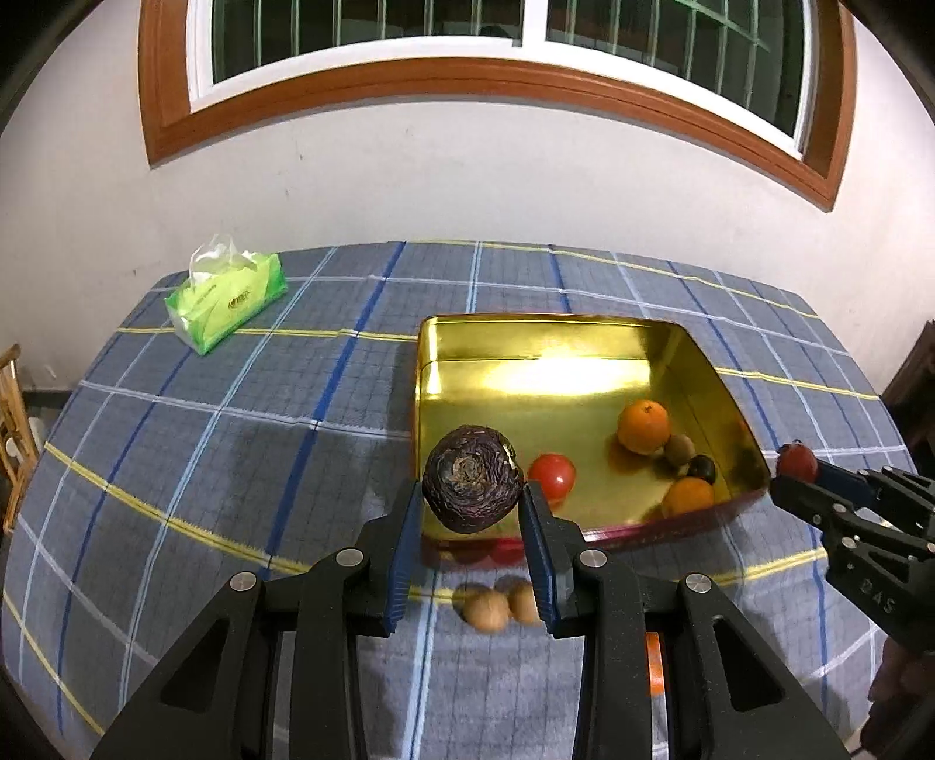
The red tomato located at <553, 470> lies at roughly 209 mm from the camera.
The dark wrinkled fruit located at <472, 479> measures 33 mm across.
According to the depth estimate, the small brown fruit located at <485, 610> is 158 mm from the camera.
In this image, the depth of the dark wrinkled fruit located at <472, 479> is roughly 112 mm.
